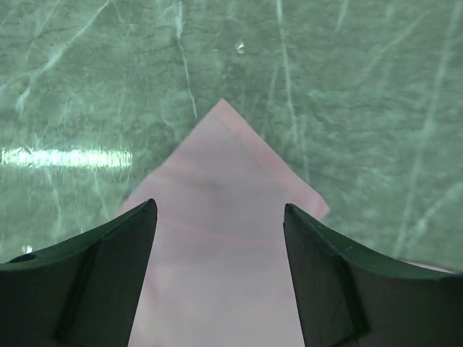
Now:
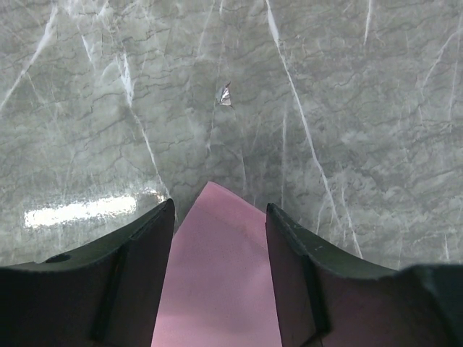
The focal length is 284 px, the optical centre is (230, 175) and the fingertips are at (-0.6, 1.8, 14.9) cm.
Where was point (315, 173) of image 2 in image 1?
[287, 111]
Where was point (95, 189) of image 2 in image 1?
[146, 88]
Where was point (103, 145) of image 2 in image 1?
[156, 60]
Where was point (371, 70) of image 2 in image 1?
[336, 53]
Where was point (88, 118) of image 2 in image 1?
[149, 39]
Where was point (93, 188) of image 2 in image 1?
[146, 87]
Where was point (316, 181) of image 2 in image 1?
[287, 116]
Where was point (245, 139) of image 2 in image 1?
[248, 78]
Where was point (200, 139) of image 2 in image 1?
[220, 71]
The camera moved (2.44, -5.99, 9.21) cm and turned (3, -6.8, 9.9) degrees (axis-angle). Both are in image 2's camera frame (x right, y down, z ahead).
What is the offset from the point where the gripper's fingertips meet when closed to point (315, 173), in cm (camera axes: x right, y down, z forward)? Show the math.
Match in image 1: (287, 111)
Lens distortion: small
Corrected for the turn = (287, 111) rotated by (-3, 6.8, -9.9) degrees = (311, 113)
Shift in y = 113 - 173 = -60 px
Pixels from centre = 113 - 175 = -62 px
Depth = (focal length * move down - pixels from centre * move ahead) / shift = (284 * (-5.99) - (-62) * 9.21) / (-60) = (-1701.16 - (-571.02)) / (-60) = -1130.14 / (-60) = 18.8 cm
Right of the camera = (x - centre x) * depth / focal length = (315 - 230) * 18.8 / 284 = 5.6 cm
Down from the camera = (y - centre y) * depth / focal length = (173 - 175) * 18.8 / 284 = -0.1 cm
From the fingertips = (right, down, depth) - fingertips = (5.6, -0.1, 18.8) - (-0.6, 1.8, 14.9) = (6.2, -1.9, 3.9) cm
Between the fingers? no
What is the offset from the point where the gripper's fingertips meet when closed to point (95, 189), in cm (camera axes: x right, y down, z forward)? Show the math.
Match in image 1: (146, 88)
Lens distortion: small
Corrected for the turn = (146, 88) rotated by (-3, 6.8, -9.9) degrees = (171, 118)
Shift in x = 171 - 95 = 76 px
Pixels from centre = 171 - 230 = -59 px
Depth = (focal length * move right - pixels from centre * move ahead) / shift = (284 * 2.44 - (-59) * 9.21) / 76 = (692.96 - (-543.39)) / 76 = 1236.35 / 76 = 16.3 cm
Right of the camera = (x - centre x) * depth / focal length = (95 - 230) * 16.3 / 284 = -7.7 cm
Down from the camera = (y - centre y) * depth / focal length = (189 - 175) * 16.3 / 284 = 0.8 cm
From the fingertips = (right, down, depth) - fingertips = (-7.7, 0.8, 16.3) - (-0.6, 1.8, 14.9) = (-7.1, -1.0, 1.4) cm
Between the fingers? no
